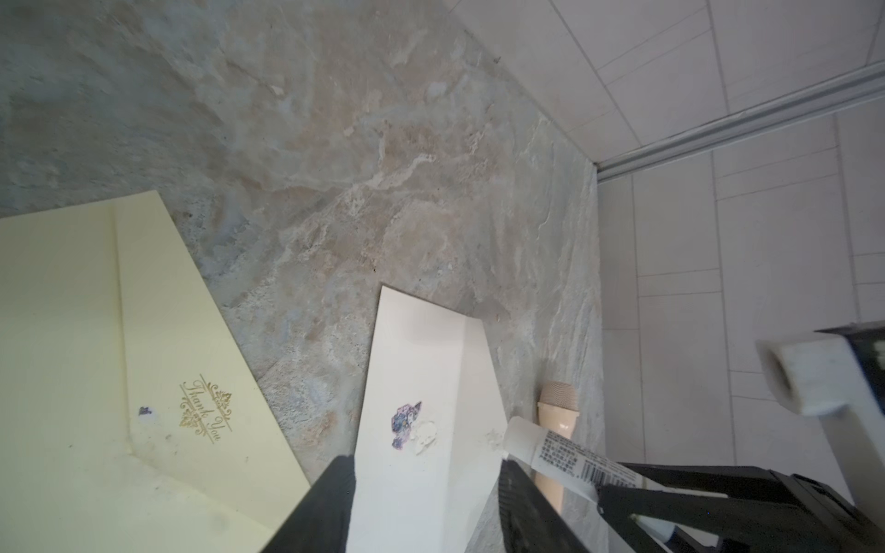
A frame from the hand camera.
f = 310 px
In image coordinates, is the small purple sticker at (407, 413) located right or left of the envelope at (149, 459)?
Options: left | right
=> right
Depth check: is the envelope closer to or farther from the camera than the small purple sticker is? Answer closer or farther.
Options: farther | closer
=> closer
